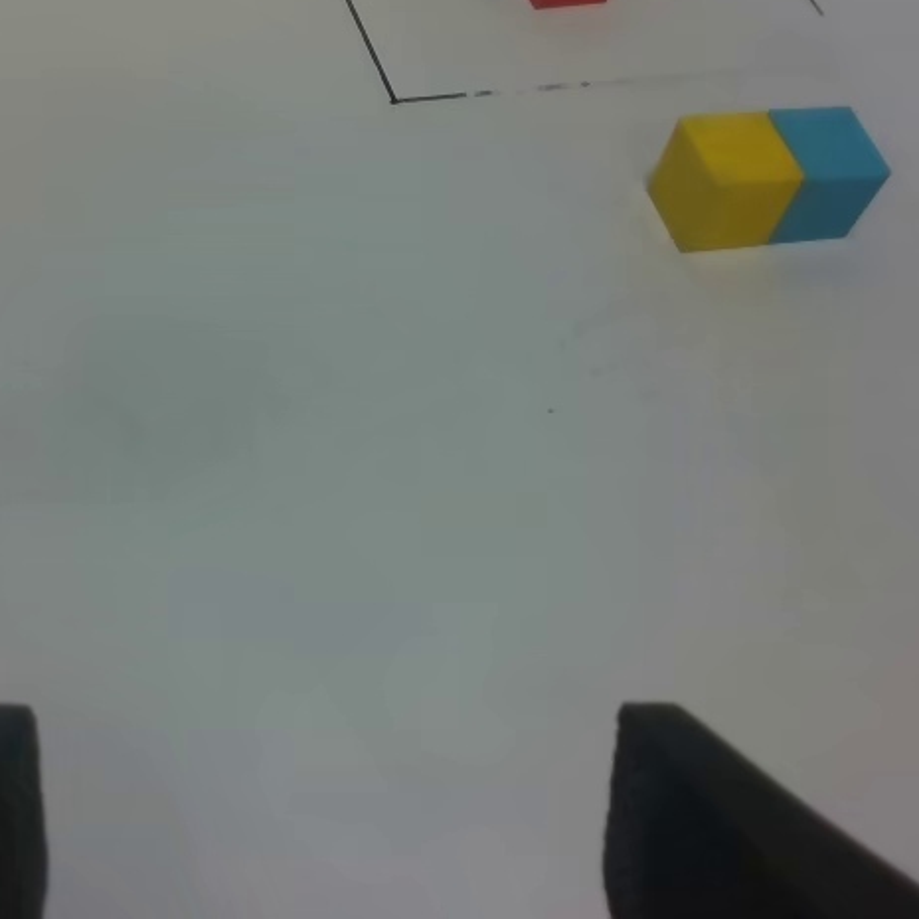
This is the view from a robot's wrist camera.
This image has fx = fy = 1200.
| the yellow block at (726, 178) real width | 5.9 cm |
